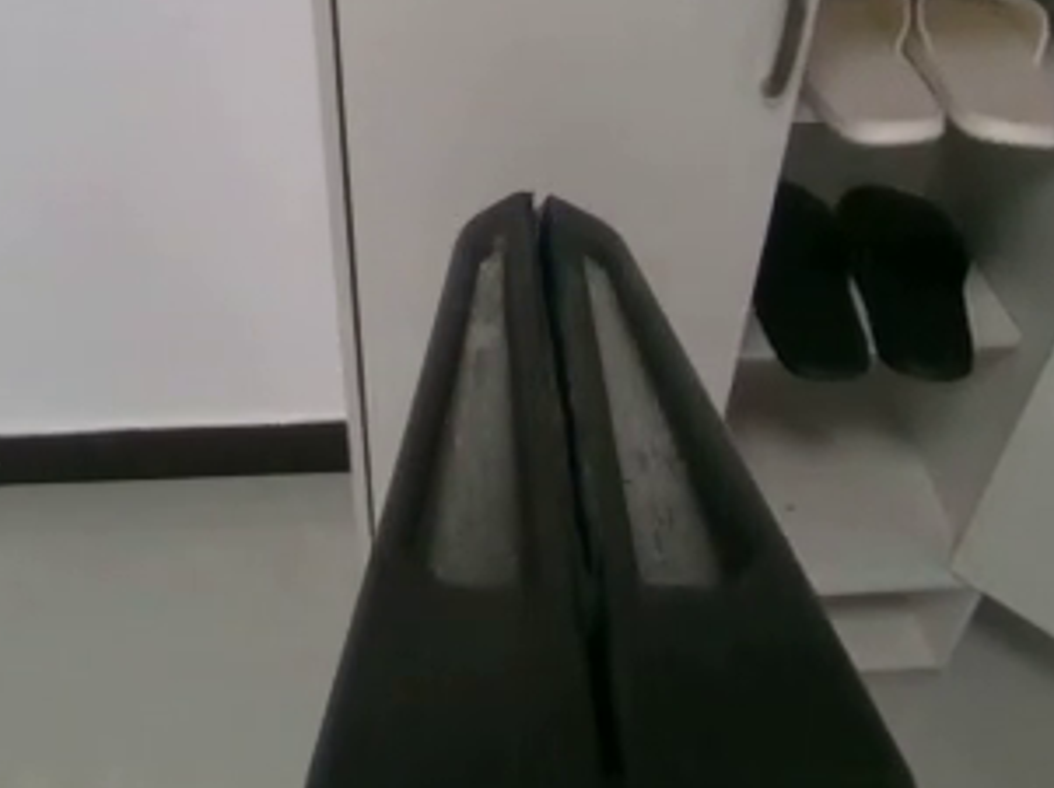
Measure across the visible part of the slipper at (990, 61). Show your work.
Real size ≈ 7.4 cm
Endpoints: (915, 61), (1041, 61)
Size in the image = 1041 − 915 = 126 px
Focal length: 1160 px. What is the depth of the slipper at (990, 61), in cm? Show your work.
Depth = focal length × real size / size in the image = 1160 × 7.4 / 126 = 68.1 cm
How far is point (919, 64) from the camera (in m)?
0.693
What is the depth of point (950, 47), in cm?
68.7
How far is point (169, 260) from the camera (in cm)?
97.0
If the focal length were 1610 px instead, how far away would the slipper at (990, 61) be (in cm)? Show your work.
Depth = focal length × real size / size in the image = 1610 × 7.4 / 126 = 94.6 cm
